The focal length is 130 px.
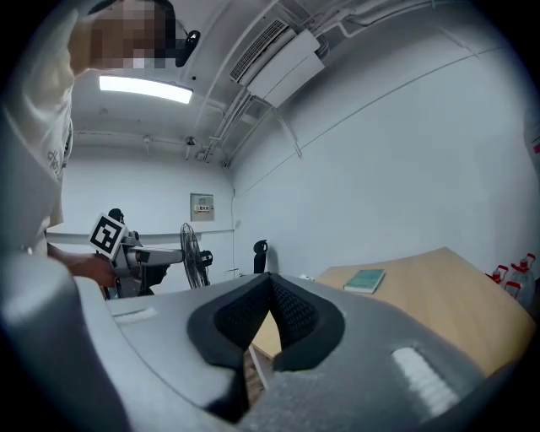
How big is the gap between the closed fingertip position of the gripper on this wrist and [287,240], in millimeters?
1504

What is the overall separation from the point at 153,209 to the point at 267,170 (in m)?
1.93

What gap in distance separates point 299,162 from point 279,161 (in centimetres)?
32.5

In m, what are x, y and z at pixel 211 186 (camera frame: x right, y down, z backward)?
(-1.187, -0.511, -2.364)

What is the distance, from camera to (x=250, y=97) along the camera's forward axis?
1405 mm

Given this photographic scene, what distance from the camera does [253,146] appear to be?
2.11m

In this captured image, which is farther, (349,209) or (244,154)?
(244,154)

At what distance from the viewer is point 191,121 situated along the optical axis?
5.464 feet

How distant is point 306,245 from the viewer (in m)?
1.36

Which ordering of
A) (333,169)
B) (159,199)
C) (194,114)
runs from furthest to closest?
(159,199) > (194,114) > (333,169)

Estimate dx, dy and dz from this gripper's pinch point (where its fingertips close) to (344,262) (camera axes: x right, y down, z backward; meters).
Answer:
(0.681, 0.409, -0.937)

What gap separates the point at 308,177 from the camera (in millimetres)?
1348

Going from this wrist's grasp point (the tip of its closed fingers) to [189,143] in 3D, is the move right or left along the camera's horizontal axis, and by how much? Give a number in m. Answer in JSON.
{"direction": "left", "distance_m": 1.266}

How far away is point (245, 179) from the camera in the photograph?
89.05 inches

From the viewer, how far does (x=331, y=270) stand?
39.38 inches

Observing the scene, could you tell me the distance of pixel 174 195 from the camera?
6.199 feet

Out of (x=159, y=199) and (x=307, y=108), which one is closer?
(x=307, y=108)

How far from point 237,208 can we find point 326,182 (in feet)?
5.84

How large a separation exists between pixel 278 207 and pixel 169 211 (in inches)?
70.14

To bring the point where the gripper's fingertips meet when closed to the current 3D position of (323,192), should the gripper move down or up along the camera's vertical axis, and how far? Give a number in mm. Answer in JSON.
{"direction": "up", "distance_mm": 253}

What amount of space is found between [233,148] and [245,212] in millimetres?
1344

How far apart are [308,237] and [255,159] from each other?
1539 mm

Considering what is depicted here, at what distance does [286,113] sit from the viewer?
5.142 feet

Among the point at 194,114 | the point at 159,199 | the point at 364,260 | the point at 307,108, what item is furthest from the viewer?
the point at 159,199

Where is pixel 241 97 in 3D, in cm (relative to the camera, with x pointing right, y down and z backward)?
(-41.9, -162.3, -141.5)

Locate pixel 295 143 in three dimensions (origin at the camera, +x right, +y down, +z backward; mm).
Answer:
(295, -843, -1440)

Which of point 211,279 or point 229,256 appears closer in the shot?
point 211,279
